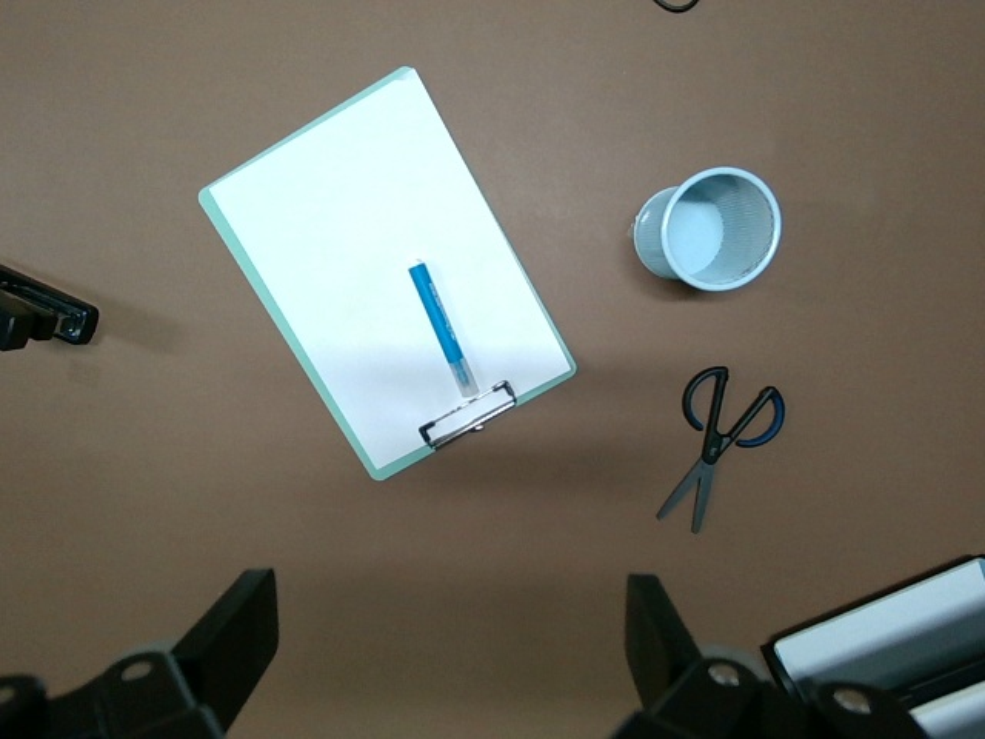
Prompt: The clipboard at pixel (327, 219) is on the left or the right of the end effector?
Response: left

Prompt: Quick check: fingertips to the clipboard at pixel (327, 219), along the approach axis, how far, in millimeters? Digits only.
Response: 387

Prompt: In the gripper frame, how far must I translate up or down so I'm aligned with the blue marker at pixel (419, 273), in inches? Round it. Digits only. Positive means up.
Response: 4

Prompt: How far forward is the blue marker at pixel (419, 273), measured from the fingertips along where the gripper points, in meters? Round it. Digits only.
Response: 0.38

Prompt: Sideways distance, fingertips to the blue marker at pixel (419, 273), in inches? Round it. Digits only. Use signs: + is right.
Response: -2

